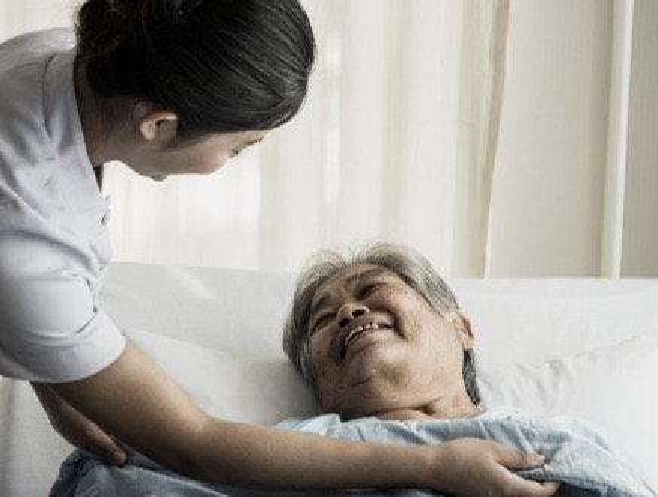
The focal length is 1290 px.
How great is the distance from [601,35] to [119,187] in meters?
1.24

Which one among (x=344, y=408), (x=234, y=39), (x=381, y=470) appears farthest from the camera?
(x=344, y=408)

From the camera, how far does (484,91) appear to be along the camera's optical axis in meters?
3.14

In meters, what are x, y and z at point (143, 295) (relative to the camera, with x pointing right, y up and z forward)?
(-0.34, -0.09, 2.36)

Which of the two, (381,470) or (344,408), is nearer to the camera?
(381,470)

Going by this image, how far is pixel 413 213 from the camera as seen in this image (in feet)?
10.4

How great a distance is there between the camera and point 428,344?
6.66 ft

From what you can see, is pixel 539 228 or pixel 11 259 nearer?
pixel 11 259

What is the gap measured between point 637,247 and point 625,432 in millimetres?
1212

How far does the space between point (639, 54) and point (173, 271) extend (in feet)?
4.49

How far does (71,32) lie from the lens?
1.67m

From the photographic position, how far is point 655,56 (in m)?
3.15

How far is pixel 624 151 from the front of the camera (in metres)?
3.17

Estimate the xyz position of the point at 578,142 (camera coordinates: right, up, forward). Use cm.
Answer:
(63, 27, 326)

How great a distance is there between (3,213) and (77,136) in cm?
14

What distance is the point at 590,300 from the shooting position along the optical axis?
2.47 meters

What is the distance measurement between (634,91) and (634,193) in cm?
26

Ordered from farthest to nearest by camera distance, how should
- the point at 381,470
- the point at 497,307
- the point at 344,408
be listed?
the point at 497,307, the point at 344,408, the point at 381,470

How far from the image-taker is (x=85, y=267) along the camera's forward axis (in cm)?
147

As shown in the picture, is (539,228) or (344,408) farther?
(539,228)

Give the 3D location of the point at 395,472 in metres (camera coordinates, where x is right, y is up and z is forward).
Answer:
(0.08, -0.27, 1.59)

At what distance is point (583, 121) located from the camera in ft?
10.7

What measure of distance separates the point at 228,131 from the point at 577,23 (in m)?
2.00
